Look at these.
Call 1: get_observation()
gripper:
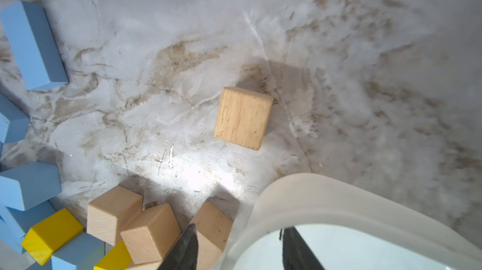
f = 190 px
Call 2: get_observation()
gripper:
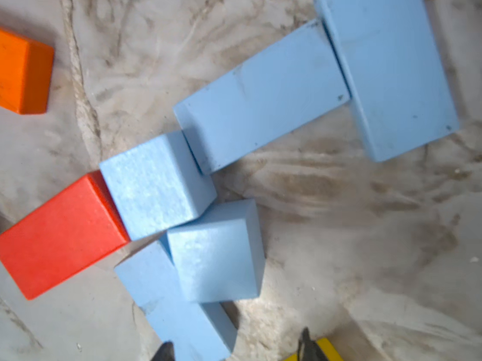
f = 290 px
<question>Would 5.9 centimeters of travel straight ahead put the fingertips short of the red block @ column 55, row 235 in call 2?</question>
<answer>Nope.</answer>
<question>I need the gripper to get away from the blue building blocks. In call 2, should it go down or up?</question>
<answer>Down.</answer>
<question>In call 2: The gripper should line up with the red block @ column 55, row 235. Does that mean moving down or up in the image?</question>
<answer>Up.</answer>
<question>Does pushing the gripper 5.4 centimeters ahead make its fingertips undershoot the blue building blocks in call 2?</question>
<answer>Nope.</answer>
